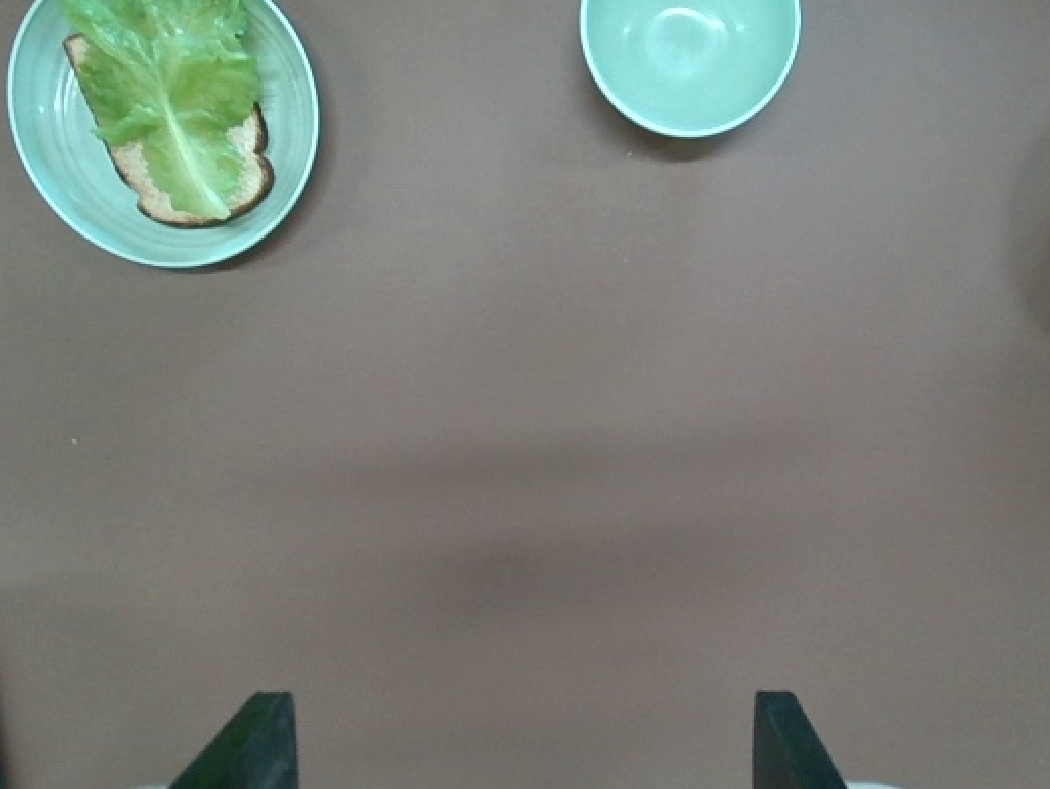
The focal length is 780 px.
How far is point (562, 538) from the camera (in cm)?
57.8
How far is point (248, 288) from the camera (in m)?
0.547
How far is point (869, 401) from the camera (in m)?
0.566
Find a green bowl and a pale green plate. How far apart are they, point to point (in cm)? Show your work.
Green bowl: pixel (692, 9), depth ≈ 50.5 cm
Pale green plate: pixel (67, 160), depth ≈ 51.9 cm
Gap in the image plane ≈ 42.8 cm
Depth gap = 51.9 − 50.5 = 1.4 cm
Distance = √(gap in the image plane² + depth gap²) = √(42.8² + 1.4²) = 42.8 cm
